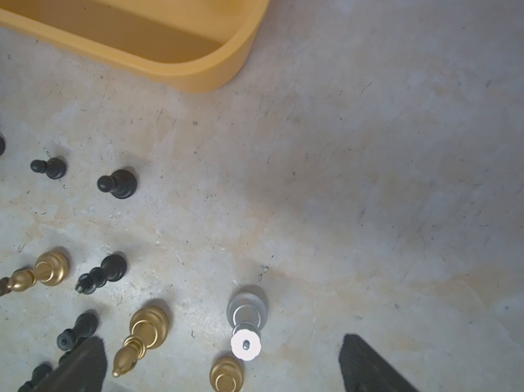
Input: is the gold pawn seen at column 148, row 325 left of the jaws
Reply YES or NO.
Output: YES
Input: Project the fingertip-to-gold pawn seen at column 148, row 325 vector onto the approach axis: how long is it?
Output: 0.066 m
